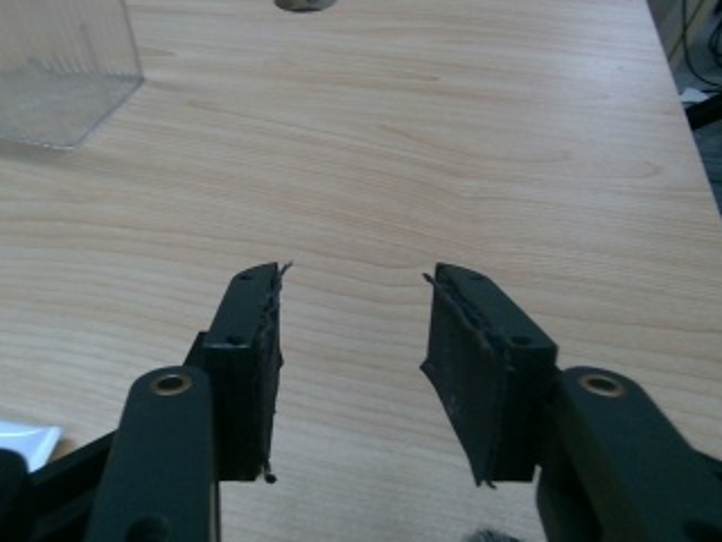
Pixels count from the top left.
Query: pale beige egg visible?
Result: no
